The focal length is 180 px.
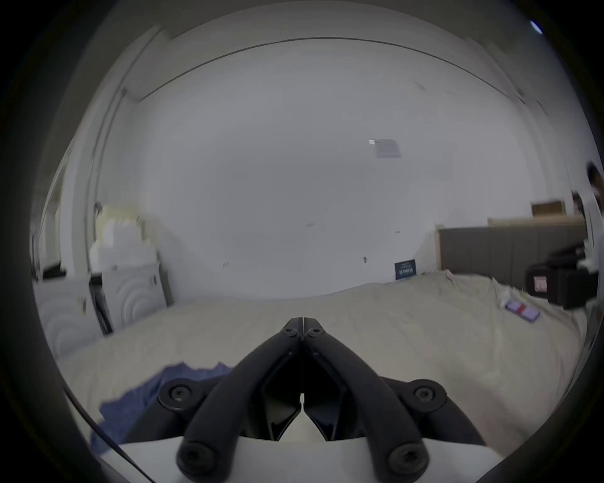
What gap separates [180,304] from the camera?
1046mm

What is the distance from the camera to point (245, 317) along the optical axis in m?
0.832

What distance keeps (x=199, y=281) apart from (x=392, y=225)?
4.893 feet

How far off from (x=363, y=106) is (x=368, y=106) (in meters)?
0.043

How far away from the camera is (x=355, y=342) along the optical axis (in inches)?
20.57

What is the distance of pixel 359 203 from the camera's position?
3.775 feet

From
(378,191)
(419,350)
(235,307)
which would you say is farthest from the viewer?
(378,191)

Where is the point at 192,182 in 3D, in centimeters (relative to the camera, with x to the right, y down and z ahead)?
(-87.5, -47.6, 120.1)

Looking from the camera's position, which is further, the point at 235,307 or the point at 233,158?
the point at 233,158

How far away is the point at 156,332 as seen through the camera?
23.55 inches

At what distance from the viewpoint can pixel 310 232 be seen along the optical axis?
1.170 meters

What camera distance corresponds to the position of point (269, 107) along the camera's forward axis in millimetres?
1152

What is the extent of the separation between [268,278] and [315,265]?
0.334 metres

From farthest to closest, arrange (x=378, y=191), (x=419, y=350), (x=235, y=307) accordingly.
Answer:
(x=378, y=191)
(x=235, y=307)
(x=419, y=350)

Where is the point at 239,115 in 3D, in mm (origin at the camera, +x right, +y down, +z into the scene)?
(-515, -1038, 1165)

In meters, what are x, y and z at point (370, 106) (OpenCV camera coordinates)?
(0.556, -1.113, 1.113)

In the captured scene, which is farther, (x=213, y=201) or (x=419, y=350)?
(x=213, y=201)

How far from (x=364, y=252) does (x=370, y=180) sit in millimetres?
503

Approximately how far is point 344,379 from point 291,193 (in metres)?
1.182

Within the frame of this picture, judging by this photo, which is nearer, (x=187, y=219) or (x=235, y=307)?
(x=235, y=307)

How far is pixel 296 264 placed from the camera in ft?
3.862

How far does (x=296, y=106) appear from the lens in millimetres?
1142

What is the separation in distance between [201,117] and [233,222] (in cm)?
108.1
